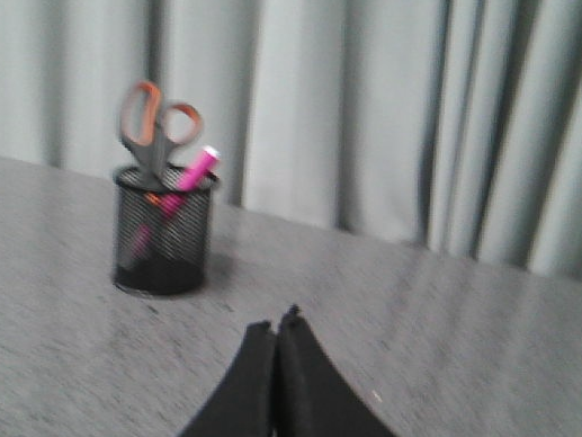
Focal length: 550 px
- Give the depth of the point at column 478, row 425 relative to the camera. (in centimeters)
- 35.2 cm.
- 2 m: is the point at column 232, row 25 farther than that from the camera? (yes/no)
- No.
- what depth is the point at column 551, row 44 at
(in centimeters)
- 60.2 cm.
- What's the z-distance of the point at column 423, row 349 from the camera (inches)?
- 17.1 in.
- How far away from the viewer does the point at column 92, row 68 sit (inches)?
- 30.7 in.
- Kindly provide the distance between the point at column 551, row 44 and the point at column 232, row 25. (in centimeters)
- 37.0 cm.
